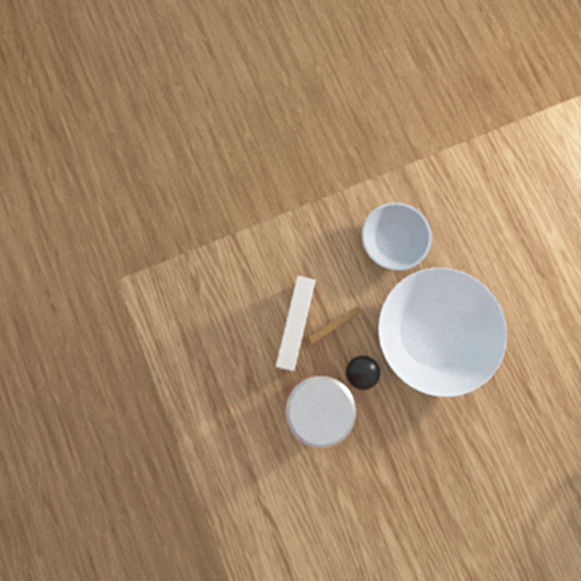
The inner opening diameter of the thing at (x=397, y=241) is 8.3 centimetres.
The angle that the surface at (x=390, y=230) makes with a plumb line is 89 degrees.
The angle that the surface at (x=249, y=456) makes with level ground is 0 degrees.
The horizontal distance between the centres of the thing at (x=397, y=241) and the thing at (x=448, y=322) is 13.2 centimetres.
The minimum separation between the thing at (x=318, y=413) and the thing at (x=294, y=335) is 1.3 centimetres.
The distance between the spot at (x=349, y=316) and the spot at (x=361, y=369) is 7.1 centimetres.
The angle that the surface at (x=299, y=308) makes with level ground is 0 degrees.
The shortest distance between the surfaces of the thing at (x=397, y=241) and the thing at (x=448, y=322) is 1.3 centimetres.
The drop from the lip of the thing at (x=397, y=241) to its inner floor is 2.3 centimetres.
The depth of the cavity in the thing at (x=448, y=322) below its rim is 3.9 centimetres.
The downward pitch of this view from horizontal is 80 degrees.
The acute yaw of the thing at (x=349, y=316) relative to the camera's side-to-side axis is 33 degrees.
